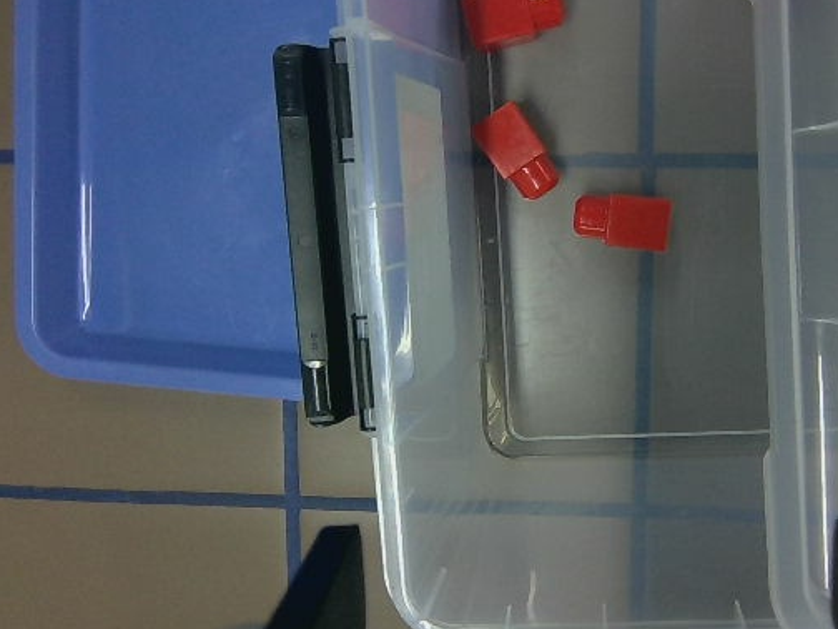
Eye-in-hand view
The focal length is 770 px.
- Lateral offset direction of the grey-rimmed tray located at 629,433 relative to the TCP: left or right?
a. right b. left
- a.
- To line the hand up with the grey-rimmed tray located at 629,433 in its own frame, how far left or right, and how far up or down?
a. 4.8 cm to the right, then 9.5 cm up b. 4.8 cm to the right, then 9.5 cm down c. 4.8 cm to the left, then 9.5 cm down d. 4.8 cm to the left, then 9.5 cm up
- b.
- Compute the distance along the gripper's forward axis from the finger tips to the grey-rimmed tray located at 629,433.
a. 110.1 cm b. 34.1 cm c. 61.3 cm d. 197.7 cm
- b.
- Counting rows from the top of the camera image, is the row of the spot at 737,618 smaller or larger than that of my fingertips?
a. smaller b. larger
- b.
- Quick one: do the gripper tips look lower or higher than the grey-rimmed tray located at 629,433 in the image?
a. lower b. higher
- a.
